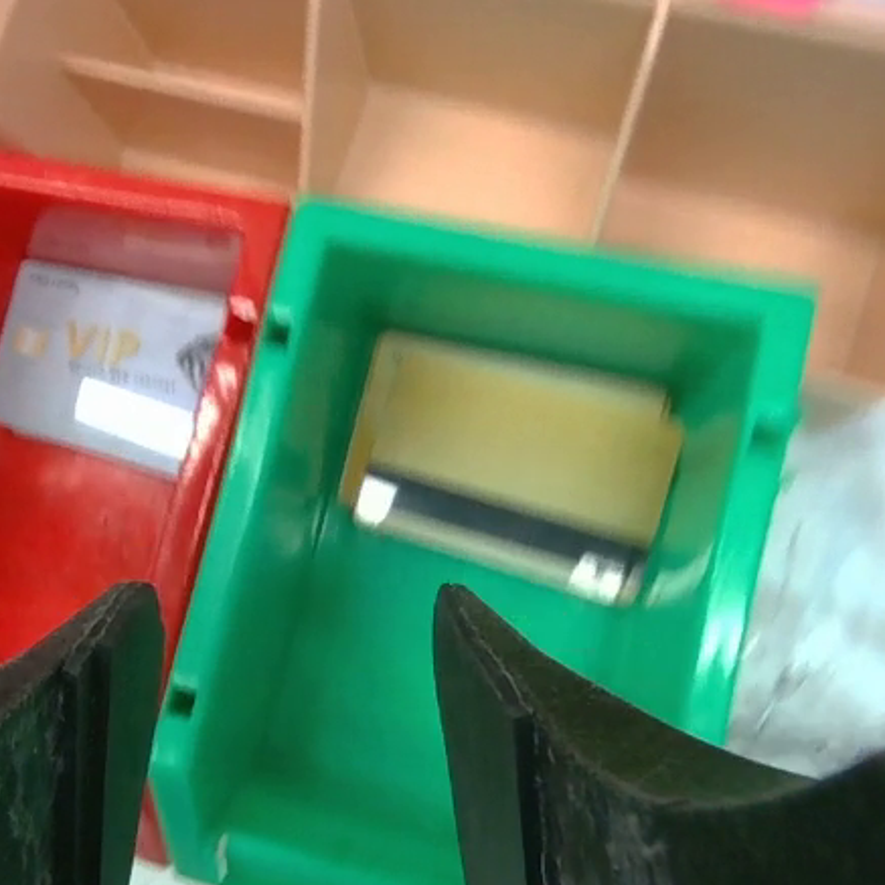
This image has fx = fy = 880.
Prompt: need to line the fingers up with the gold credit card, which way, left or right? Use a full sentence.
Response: Horizontally, the gold credit card is offset from the gripper to the right.

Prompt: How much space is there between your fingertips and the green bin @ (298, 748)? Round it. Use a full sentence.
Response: Right now, the green bin is 14 centimeters from the gripper tips.

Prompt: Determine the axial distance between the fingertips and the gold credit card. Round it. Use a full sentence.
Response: The gripper's remaining advance to be level with the gold credit card is 10 centimeters.

